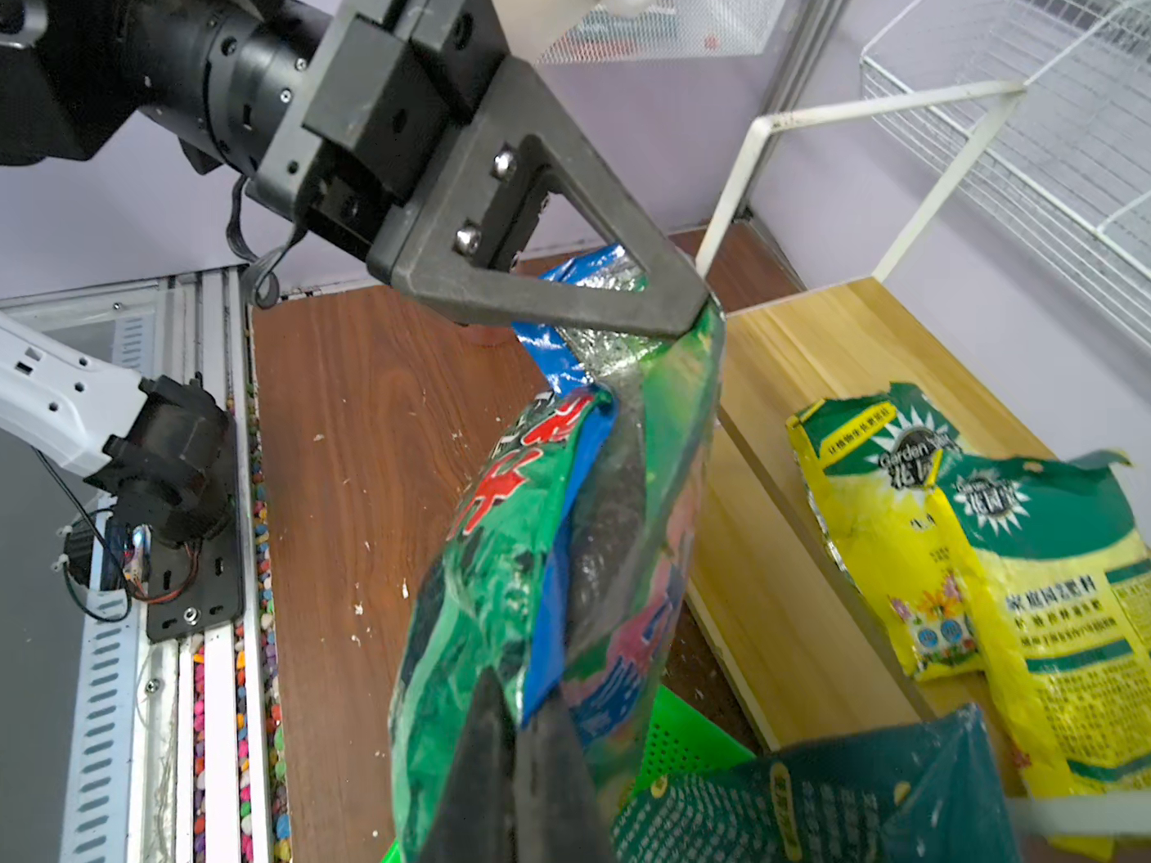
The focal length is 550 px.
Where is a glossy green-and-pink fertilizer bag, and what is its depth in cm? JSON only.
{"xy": [550, 595], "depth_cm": 9.3}
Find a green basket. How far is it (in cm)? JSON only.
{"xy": [687, 742], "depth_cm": 35.9}
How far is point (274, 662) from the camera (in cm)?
45.4
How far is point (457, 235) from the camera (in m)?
0.14
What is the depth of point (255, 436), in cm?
57.0
